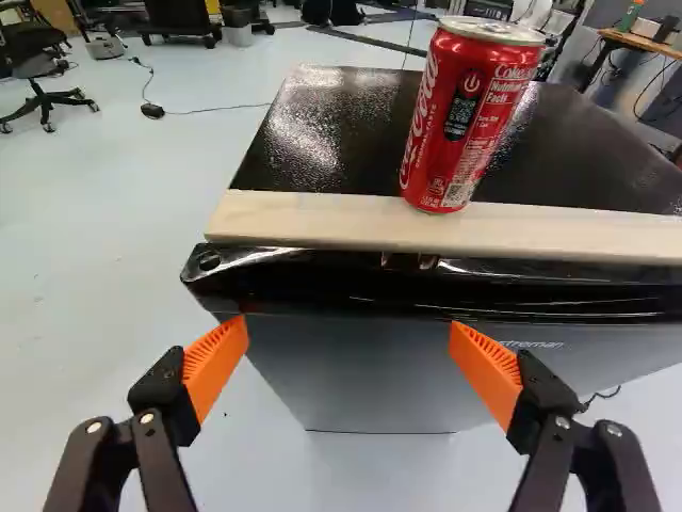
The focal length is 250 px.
Looking at this photo, what's the depth of pixel (550, 180)? Report lengths in centimetres.
=> 23.5 cm from the camera.
I'd like to know the distance between the light wooden strip at (320, 222) and the red can at (469, 112). Report lengths in centimetres.
=> That's roughly 11.0 cm.
From the camera's viewpoint, is the red can at (469, 112) closer in than pixel (224, 75)?
=> Yes
